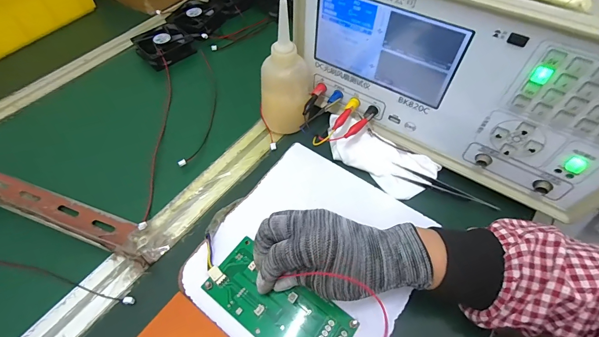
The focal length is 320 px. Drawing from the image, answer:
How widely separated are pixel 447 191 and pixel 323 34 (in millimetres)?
231

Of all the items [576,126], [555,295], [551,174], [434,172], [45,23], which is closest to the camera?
[555,295]

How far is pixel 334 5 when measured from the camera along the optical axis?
0.34m

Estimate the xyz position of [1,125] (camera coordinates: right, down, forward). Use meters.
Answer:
(-0.422, -0.060, 0.433)

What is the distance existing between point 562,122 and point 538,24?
0.306 feet

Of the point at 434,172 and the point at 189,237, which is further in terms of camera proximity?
the point at 434,172

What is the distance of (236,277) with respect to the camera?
0.997 ft

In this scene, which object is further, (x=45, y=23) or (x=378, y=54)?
(x=45, y=23)

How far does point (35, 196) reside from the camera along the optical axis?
0.37m

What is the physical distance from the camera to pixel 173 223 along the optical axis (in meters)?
0.35

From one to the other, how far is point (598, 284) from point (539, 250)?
4.1 centimetres

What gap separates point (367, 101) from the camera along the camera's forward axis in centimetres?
39.9

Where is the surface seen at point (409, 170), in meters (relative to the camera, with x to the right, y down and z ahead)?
(0.131, 0.002, 0.387)

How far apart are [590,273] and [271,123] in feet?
1.11

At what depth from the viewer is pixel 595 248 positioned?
286 mm

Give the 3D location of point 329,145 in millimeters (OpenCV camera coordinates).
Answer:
(38, -29, 411)

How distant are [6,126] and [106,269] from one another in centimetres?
29.1

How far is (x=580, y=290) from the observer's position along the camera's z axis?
25.4cm

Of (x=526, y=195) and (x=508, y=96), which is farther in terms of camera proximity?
(x=526, y=195)

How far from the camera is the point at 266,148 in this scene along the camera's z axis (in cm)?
42.3

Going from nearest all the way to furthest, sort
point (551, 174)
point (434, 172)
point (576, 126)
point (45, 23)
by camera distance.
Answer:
point (576, 126)
point (551, 174)
point (434, 172)
point (45, 23)

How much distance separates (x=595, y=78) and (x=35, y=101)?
0.66 m

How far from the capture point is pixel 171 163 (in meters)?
0.41
